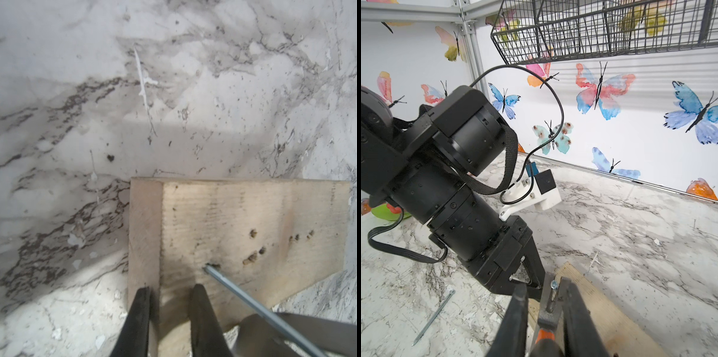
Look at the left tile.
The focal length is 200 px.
tip-to-wooden block located at 245,222 offset (centimetres; use signs: + is right and down and forward): [4, -3, 2]
